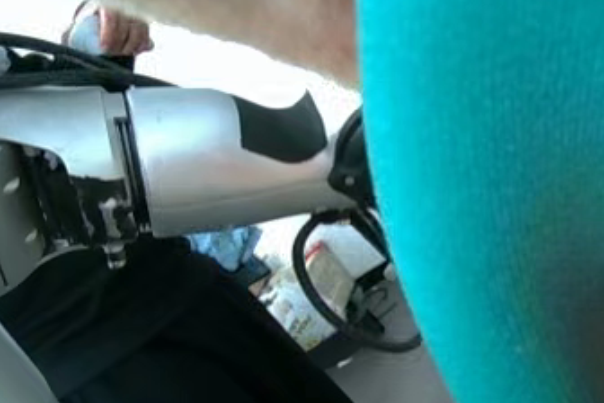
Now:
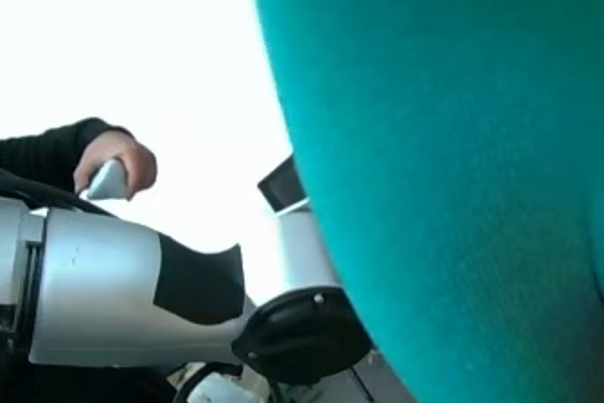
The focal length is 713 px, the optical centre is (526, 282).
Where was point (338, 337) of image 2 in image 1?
hidden
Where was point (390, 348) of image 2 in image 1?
moved
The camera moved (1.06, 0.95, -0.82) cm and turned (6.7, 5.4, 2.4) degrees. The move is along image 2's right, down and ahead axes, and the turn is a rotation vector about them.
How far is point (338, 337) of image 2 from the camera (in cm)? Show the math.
In image 1: hidden, so can't triangulate
Depth ≈ 33.9 cm
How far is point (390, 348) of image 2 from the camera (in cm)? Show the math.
In image 1: it moved, so can't triangulate
Depth ≈ 6.0 cm
